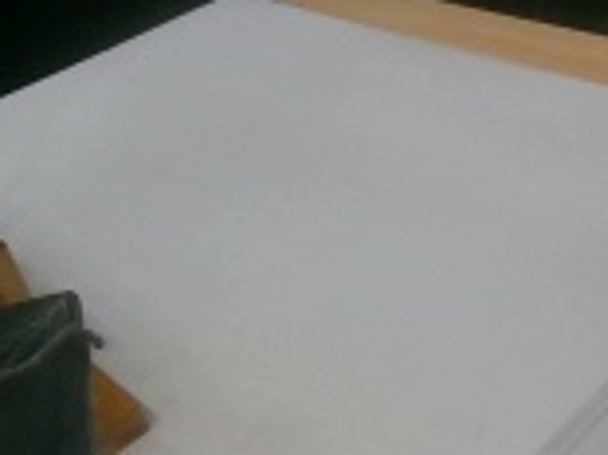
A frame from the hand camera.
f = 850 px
Q: Who's closer to the camera, the surface at [570, 276] or the surface at [29, 390]?
A: the surface at [29, 390]
Q: What is the depth separation between the surface at [60, 256] and the surface at [378, 56], the farther of the two?
A: about 12.6 centimetres
Q: Less than 60 centimetres from the camera: is that where the surface at [143, 343] is?
A: yes
